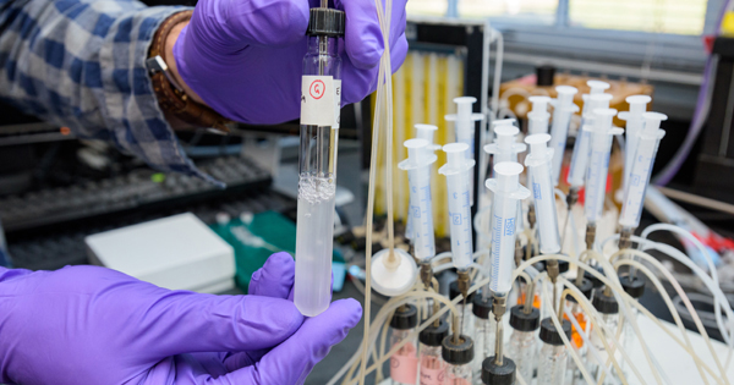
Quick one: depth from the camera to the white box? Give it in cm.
62.4 cm
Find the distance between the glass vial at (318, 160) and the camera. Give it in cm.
38.4 cm
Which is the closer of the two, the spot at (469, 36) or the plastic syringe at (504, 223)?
the plastic syringe at (504, 223)
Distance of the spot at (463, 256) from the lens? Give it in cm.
42.8 cm
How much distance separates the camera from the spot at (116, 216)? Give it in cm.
80.7 cm
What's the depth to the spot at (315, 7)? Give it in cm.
37.2 cm
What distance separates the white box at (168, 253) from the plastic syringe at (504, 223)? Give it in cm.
35.4 cm
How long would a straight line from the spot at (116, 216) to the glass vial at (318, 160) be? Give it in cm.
50.4 cm
